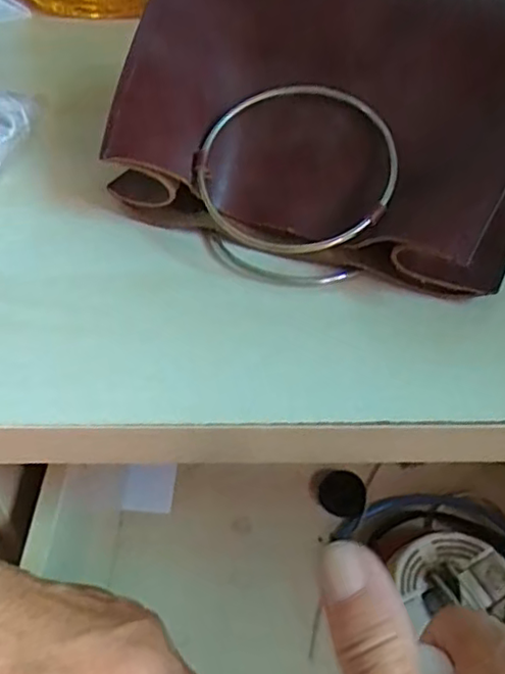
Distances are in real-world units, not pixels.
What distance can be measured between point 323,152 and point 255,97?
0.05 metres

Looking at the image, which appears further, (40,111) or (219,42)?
(40,111)

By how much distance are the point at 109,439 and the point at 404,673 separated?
0.14 metres

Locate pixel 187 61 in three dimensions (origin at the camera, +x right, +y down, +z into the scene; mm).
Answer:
(-34, -145, 343)

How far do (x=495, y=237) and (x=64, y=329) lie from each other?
210 millimetres

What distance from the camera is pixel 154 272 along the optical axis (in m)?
0.33

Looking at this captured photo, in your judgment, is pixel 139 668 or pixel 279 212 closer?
pixel 139 668

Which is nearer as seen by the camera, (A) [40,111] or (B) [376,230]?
(B) [376,230]

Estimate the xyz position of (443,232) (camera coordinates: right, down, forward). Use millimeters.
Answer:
(87, -48, 296)

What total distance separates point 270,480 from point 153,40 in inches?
11.54

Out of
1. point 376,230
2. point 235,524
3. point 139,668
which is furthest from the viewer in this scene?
point 235,524

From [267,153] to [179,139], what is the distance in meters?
0.05

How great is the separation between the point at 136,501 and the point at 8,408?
219mm

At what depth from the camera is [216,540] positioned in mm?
460

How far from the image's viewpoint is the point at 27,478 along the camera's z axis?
33.9 cm

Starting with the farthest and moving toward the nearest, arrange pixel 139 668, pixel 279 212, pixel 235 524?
pixel 235 524
pixel 279 212
pixel 139 668

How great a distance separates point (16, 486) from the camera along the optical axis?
1.111 feet

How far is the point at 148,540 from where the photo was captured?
1.507 ft

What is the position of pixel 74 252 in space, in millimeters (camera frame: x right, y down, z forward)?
(-91, -43, 338)

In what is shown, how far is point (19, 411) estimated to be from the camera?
0.869 feet

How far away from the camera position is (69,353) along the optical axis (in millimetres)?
287

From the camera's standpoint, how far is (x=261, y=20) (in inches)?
13.98

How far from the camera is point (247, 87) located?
13.50 inches
